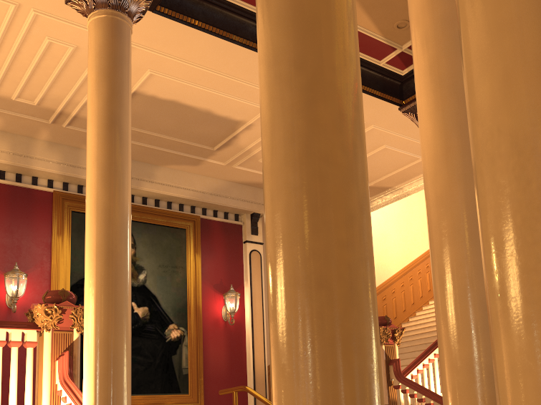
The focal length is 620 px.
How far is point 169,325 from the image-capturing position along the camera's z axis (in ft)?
33.9

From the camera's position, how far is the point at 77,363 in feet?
18.6

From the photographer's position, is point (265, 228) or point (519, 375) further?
point (265, 228)

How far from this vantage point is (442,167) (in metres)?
2.53

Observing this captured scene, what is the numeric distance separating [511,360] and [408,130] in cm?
899

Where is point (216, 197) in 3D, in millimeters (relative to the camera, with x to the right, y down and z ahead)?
(-954, -76, 11256)

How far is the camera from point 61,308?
5736 millimetres

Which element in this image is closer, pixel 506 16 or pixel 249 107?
pixel 506 16

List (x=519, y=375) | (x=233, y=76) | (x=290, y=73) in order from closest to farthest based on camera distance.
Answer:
(x=519, y=375)
(x=290, y=73)
(x=233, y=76)

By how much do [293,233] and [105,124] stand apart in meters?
3.68

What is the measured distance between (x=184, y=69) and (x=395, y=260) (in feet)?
26.2

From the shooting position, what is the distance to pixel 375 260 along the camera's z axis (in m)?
14.0

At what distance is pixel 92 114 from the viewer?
17.4ft

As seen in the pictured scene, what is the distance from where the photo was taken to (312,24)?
6.94 feet

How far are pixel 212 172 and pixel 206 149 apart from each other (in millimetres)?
877

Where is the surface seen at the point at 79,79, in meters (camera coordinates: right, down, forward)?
(-2.38, -1.48, 8.27)

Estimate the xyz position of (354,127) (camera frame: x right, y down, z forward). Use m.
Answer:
(0.27, -0.23, 2.05)

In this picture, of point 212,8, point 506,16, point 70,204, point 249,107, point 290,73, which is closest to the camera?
point 506,16

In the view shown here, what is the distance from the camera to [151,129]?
31.3ft

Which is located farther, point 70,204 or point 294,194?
point 70,204

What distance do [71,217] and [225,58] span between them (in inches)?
149

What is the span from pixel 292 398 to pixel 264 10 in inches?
50.9

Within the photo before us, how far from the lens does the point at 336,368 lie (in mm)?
1731
